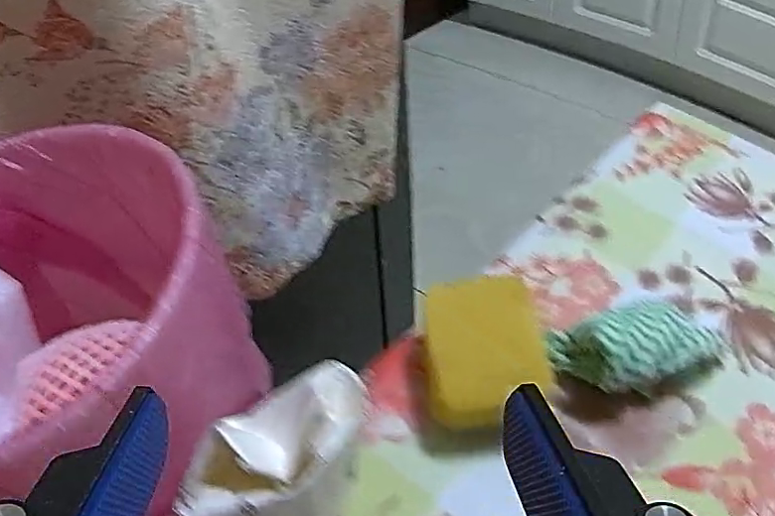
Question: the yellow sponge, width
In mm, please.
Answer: 50 mm

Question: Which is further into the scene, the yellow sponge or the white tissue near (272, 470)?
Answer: The yellow sponge

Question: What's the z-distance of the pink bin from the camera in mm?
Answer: 373 mm

